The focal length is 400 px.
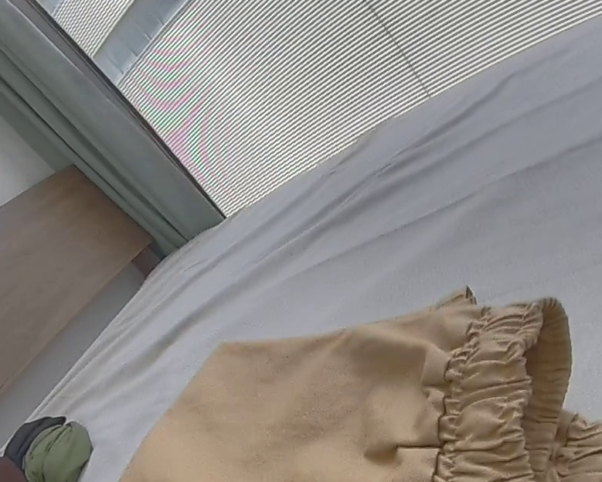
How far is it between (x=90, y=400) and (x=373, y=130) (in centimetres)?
81.9

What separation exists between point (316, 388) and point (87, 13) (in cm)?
143.9

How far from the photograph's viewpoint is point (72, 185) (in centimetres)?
121.8

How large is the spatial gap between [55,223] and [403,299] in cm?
115.5

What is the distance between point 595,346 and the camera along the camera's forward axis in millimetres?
154

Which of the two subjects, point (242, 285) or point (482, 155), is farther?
point (242, 285)

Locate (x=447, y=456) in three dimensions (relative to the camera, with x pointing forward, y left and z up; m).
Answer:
(0.102, -0.044, -0.058)

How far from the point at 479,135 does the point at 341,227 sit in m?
0.202

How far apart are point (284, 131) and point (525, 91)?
75.5 centimetres

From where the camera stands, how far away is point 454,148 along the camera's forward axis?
1.607 ft

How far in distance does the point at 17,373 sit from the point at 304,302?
844mm

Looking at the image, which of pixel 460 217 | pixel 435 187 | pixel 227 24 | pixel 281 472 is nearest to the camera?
pixel 281 472

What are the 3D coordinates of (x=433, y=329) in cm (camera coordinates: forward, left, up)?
(16.0, -5.4, -3.4)

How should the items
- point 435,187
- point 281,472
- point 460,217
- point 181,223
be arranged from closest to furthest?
point 281,472, point 460,217, point 435,187, point 181,223

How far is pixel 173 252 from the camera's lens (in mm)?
1294

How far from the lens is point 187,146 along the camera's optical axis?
4.227ft

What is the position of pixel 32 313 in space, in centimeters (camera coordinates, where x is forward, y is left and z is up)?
(89.8, 70.2, -15.6)

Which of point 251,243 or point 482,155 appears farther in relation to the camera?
point 251,243

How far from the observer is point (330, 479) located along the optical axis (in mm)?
128

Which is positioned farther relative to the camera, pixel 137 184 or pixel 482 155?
pixel 137 184

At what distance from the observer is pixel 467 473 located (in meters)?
0.095

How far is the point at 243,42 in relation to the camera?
1114 mm

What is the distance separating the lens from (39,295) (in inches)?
37.01
